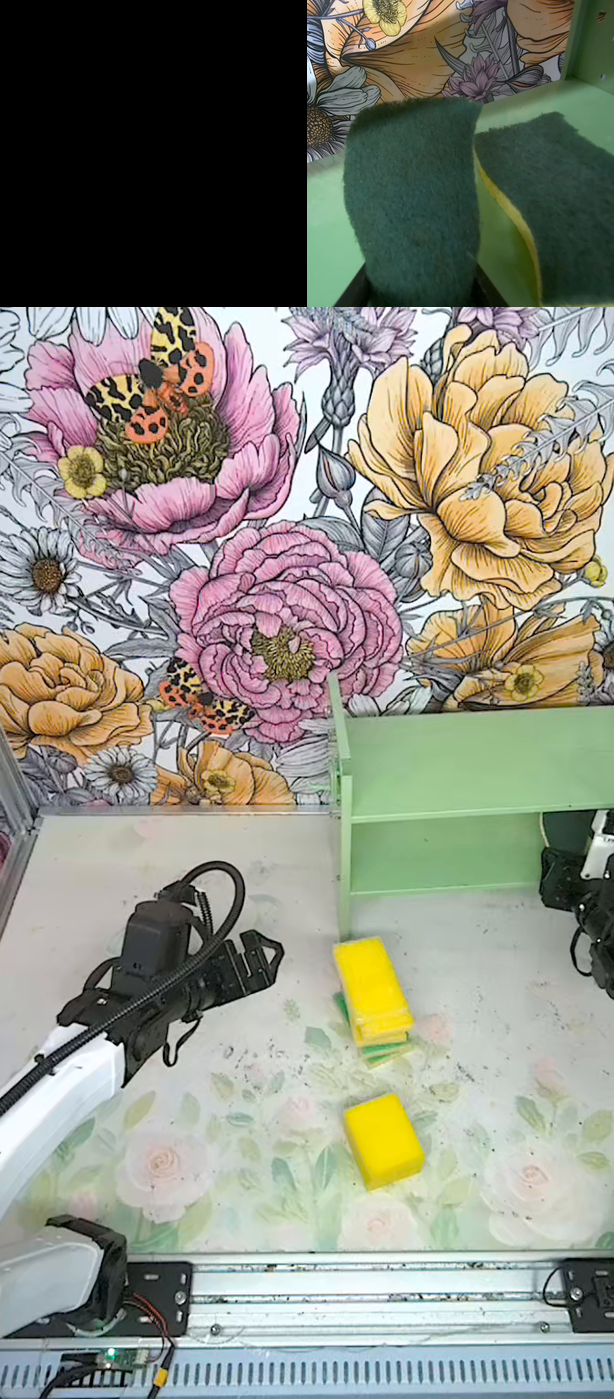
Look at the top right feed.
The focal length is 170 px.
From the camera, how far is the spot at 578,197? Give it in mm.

100 mm

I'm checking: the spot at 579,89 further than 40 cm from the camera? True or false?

false

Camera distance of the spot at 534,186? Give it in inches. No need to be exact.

4 in

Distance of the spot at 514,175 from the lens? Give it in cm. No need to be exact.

11 cm

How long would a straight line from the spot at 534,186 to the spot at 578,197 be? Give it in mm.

19 mm

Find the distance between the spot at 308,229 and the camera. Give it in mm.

130 mm

